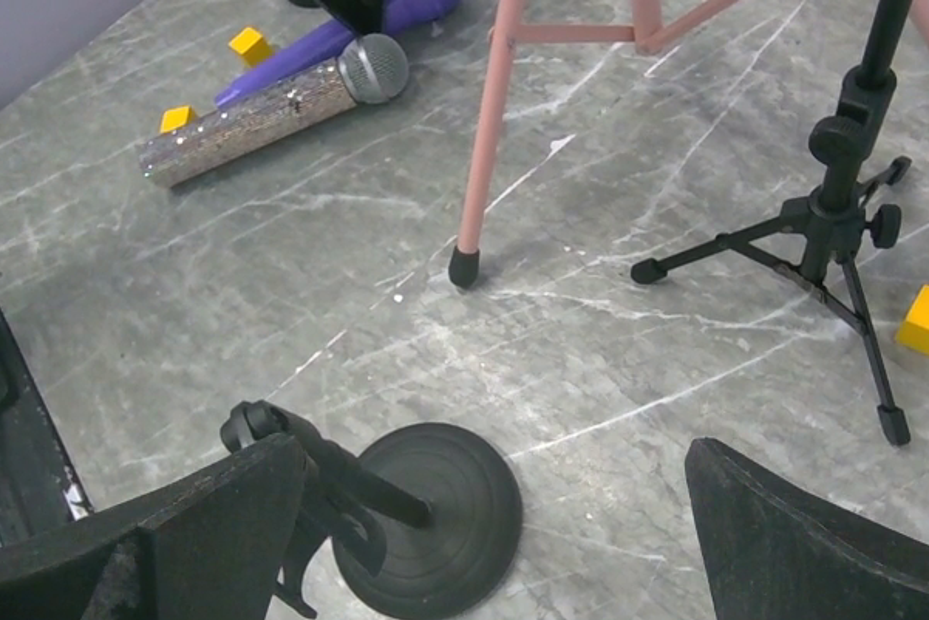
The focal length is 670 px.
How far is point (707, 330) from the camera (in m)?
0.407
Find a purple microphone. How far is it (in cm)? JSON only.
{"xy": [319, 47], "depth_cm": 54.7}
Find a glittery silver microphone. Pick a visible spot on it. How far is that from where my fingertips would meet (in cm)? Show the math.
Where the fingertips would meet: pixel (490, 452), depth: about 14.9 cm
Glittery silver microphone: pixel (356, 78), depth: about 51.4 cm
Ahead = object depth - fingertip depth = 51.4 - 14.9 = 36.5 cm
Right of the fingertips: about -11.7 cm
Down from the fingertips: about -24.2 cm
Straight-line distance = sqrt(ahead^2 + right^2 + down^2) = sqrt(36.5^2 + (-11.7)^2 + (-24.2)^2) = 45.3 cm
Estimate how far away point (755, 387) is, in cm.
38.6
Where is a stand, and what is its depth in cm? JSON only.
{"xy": [824, 215], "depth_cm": 32.2}
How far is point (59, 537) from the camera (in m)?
0.088
